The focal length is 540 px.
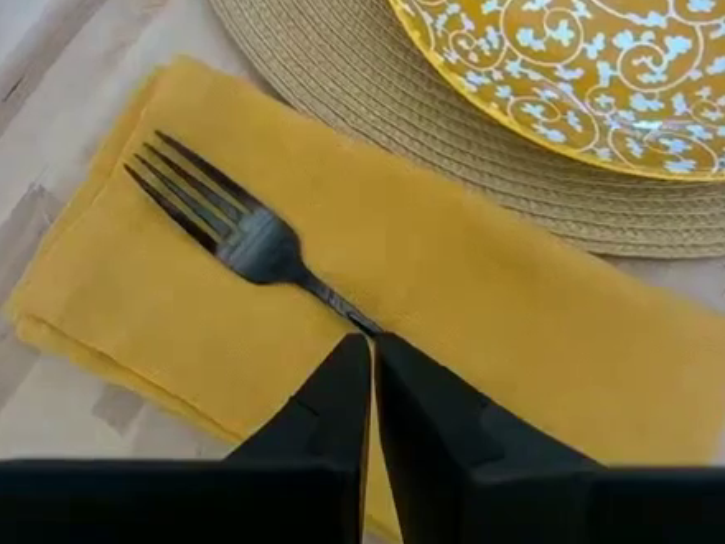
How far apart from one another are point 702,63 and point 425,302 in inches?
5.47

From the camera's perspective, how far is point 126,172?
194mm

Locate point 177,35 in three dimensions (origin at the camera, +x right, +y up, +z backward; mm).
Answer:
(-76, 97, -211)

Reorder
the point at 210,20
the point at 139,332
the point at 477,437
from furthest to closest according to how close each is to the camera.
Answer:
the point at 210,20, the point at 139,332, the point at 477,437

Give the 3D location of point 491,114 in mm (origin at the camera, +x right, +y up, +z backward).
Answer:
(44, 54, -188)

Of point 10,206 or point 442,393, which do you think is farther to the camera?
point 10,206

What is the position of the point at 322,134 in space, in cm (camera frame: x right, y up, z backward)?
(-1.6, 5.1, -19.9)

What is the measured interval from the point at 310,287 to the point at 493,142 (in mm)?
89

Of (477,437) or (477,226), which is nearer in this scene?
(477,437)

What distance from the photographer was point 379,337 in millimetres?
104

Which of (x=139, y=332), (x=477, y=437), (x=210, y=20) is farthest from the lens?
(x=210, y=20)

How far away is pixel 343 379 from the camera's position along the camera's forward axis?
0.269 feet

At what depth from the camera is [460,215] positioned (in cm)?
19.5

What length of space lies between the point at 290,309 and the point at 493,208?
0.265 ft

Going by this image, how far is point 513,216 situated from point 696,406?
8.7 cm

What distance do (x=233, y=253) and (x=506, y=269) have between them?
9.7 cm

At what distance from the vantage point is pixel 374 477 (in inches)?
3.44

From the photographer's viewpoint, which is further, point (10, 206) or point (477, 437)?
point (10, 206)

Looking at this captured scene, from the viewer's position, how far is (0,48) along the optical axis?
207mm

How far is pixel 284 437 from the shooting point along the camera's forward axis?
6.3 cm

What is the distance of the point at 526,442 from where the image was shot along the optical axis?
66 mm

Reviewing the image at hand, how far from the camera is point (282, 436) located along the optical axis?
63 mm

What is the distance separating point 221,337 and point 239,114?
0.084 m
